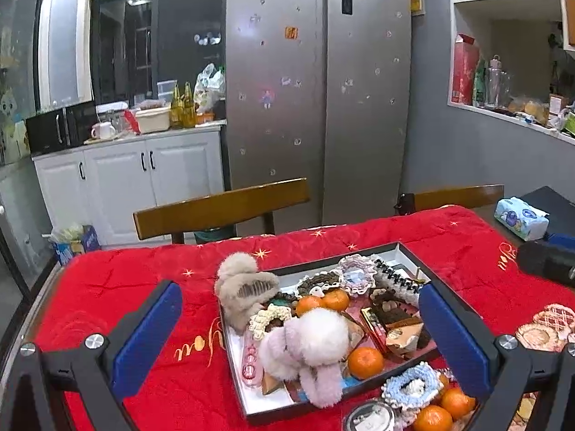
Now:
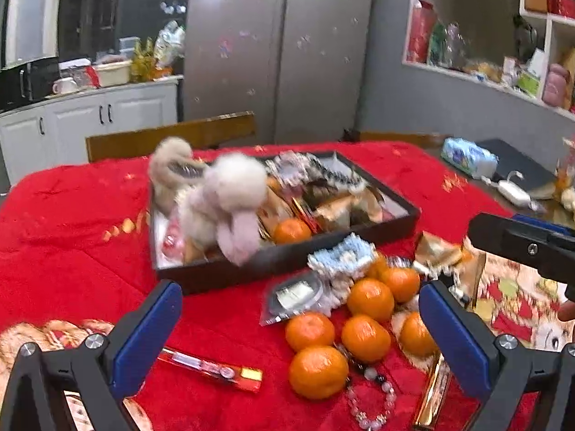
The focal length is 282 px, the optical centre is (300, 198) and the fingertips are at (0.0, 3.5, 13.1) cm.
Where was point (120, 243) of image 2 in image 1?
[194, 364]
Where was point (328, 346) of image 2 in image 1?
out of view
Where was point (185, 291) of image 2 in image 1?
[271, 421]
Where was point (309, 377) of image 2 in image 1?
out of view
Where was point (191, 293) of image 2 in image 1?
[276, 421]
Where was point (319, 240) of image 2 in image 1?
[391, 371]
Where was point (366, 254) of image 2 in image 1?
[434, 388]
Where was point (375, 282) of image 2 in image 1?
[438, 409]
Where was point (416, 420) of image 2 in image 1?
out of view
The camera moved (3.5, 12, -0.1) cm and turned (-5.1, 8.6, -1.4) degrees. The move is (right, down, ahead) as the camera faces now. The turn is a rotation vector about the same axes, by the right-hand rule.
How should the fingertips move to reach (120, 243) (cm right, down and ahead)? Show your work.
In image 1: (194, 364)
Lens distortion: too large to triangulate
Estimated depth ≈ 27.3 cm
Right of the camera ≈ -20.7 cm
Down from the camera ≈ 5.1 cm
From the fingertips = (right, down, depth) − fingertips = (-20.7, 5.1, 27.3) − (0.0, 3.5, 13.1) = (-20.7, 1.6, 14.2) cm
Between the fingers? no
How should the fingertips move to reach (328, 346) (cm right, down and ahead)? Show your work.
In image 1: out of view, so can't triangulate
Estimated depth ≈ 19.1 cm
Right of the camera ≈ 2.1 cm
Down from the camera ≈ 11.1 cm
From the fingertips = (right, down, depth) − fingertips = (2.1, 11.1, 19.1) − (0.0, 3.5, 13.1) = (2.1, 7.6, 6.0) cm
Between the fingers? no
